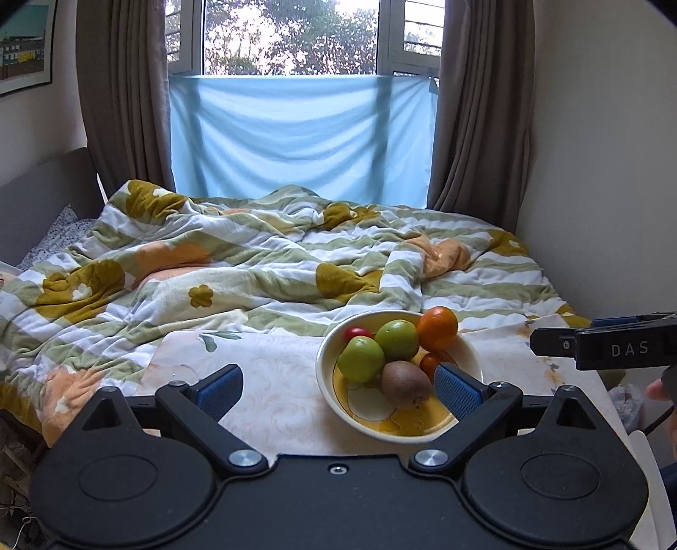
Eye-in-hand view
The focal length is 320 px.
Say which is more distant from the camera: the surface at (263, 497) or the desk seen at (271, 406).
A. the surface at (263, 497)
B. the desk seen at (271, 406)
B
From the camera's viewpoint, is the surface at (196, 180) closer in than the surface at (285, 261)?
A. Yes
B. No
B
What's the depth of the surface at (395, 114) in this frame?
A. 128.5 cm
B. 17.3 cm
C. 65.9 cm
D. 33.8 cm
A
Of the surface at (397, 148) and the surface at (145, 79), which one is farther from the camera?
A. the surface at (145, 79)
B. the surface at (397, 148)
B
